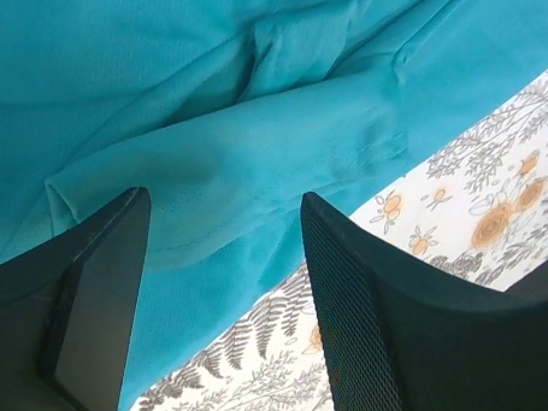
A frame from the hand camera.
The teal fabric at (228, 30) within 8 cm of the fingers' ends?

Yes.

